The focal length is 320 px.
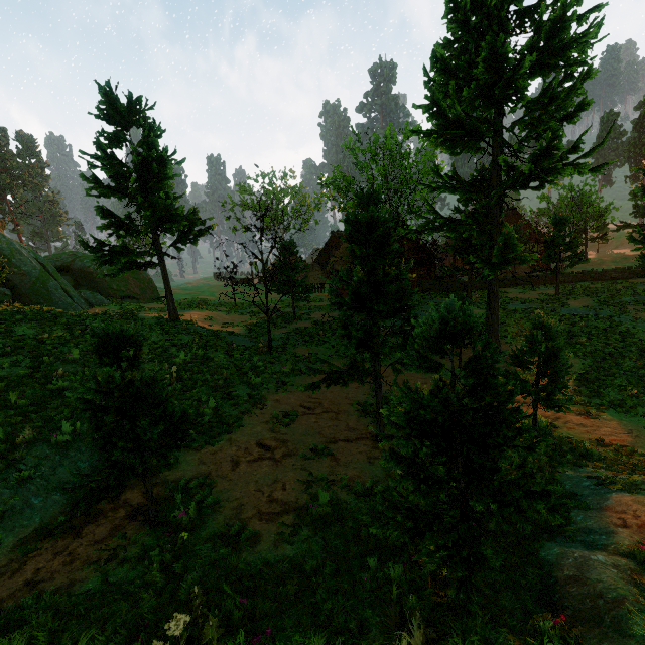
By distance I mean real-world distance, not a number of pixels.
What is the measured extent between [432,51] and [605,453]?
16.7 m

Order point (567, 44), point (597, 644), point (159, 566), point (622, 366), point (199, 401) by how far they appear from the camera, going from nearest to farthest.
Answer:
1. point (597, 644)
2. point (159, 566)
3. point (199, 401)
4. point (567, 44)
5. point (622, 366)

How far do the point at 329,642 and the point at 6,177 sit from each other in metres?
81.5

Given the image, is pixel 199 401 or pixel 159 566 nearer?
pixel 159 566

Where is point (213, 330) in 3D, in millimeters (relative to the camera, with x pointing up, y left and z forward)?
(-474, 6855, 20219)

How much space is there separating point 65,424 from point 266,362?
8396 mm

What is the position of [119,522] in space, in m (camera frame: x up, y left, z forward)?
(-3.60, 3.66, 5.81)

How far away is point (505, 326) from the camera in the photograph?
20.4 m

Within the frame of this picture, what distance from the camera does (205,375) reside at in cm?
1227

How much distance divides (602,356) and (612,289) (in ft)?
48.2

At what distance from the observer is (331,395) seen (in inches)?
490

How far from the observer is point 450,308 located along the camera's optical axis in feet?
11.0

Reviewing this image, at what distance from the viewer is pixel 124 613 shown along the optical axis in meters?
3.86

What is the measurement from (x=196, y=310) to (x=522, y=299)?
26381mm

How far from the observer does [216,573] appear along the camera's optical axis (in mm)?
4645

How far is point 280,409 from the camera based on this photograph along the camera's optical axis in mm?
11070

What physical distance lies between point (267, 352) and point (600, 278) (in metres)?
33.3

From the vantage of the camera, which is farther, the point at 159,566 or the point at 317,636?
the point at 159,566

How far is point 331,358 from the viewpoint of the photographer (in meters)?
16.9

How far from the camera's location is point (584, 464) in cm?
762

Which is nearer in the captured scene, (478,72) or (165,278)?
(478,72)

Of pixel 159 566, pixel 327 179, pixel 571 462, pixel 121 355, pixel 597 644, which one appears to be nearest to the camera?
pixel 597 644

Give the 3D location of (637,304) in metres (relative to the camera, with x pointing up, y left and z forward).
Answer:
(1.13, -20.17, 20.66)
